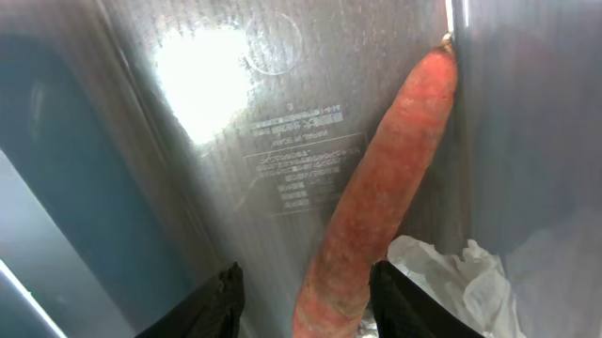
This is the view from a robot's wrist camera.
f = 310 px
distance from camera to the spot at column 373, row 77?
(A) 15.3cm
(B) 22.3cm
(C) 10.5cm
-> (C) 10.5cm
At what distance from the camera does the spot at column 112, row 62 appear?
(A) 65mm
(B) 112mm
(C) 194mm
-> (B) 112mm
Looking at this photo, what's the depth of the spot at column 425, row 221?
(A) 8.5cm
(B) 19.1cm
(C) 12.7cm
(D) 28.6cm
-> (C) 12.7cm
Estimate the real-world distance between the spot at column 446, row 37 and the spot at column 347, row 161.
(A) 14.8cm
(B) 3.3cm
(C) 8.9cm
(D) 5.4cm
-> (D) 5.4cm
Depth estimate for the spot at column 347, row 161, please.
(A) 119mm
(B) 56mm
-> (A) 119mm
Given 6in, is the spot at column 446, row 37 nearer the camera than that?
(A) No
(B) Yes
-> (B) Yes
